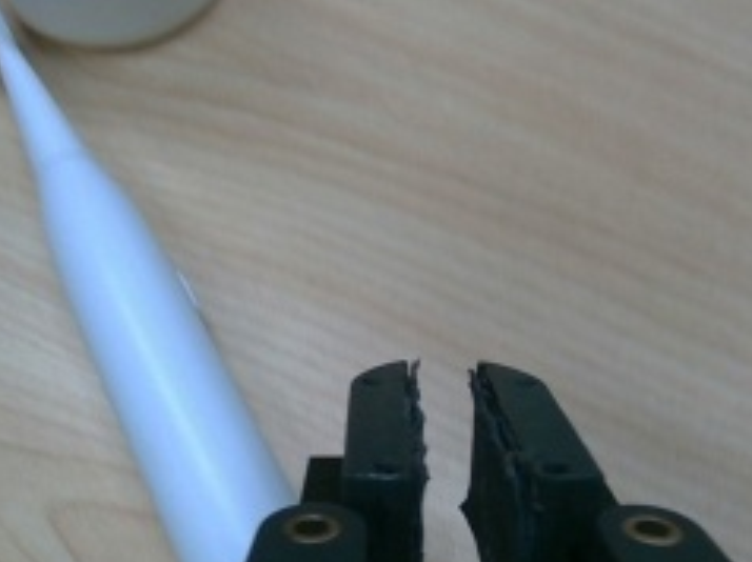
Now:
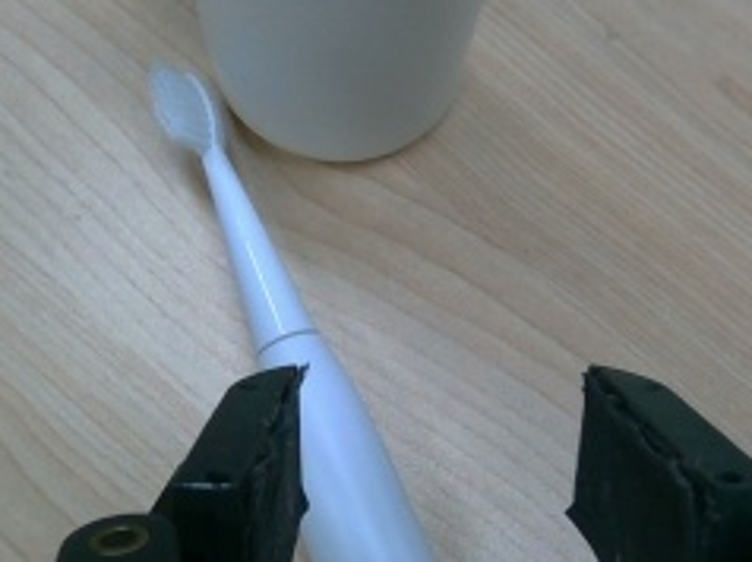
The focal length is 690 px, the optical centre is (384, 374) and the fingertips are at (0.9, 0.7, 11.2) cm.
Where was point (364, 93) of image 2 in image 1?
out of view
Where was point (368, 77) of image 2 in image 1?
out of view
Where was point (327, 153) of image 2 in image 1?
[109, 34]
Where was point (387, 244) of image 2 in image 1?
[178, 100]
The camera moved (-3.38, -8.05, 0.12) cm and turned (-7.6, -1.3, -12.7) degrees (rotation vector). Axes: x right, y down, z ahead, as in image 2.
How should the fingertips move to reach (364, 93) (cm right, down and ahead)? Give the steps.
Same point in image 1: out of view, so can't triangulate
Depth ≈ 16.4 cm
Right of the camera = (x − centre x) × depth ÷ focal length = (364 − 384) × 16.4 ÷ 690 = -0.5 cm
Down from the camera = (y − centre y) × depth ÷ focal length = (93 − 374) × 16.4 ÷ 690 = -6.7 cm
From the fingertips = (right, down, depth) − fingertips = (-0.5, -6.7, 16.4) − (0.9, 0.7, 11.2) = (-1.4, -7.4, 5.2) cm
Would closing now pinch that exact spot? no
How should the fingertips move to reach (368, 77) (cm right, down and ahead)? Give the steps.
Same point in image 1: out of view, so can't triangulate
Depth ≈ 16.0 cm
Right of the camera = (x − centre x) × depth ÷ focal length = (368 − 384) × 16.0 ÷ 690 = -0.4 cm
Down from the camera = (y − centre y) × depth ÷ focal length = (77 − 374) × 16.0 ÷ 690 = -6.9 cm
From the fingertips = (right, down, depth) − fingertips = (-0.4, -6.9, 16.0) − (0.9, 0.7, 11.2) = (-1.3, -7.6, 4.8) cm
Would closing now pinch that exact spot? no
